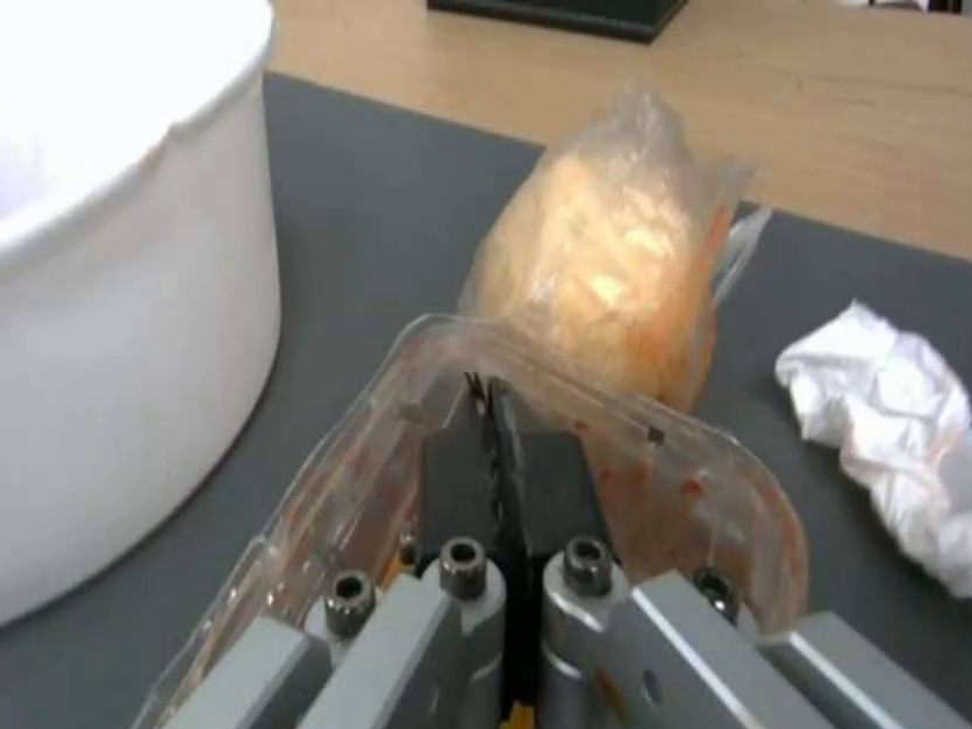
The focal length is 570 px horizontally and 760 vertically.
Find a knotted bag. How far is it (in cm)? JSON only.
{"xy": [607, 250], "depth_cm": 16.5}
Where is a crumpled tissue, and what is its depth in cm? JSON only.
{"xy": [897, 413], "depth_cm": 16.4}
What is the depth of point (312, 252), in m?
0.274
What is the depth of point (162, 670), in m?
0.166
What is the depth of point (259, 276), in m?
0.200
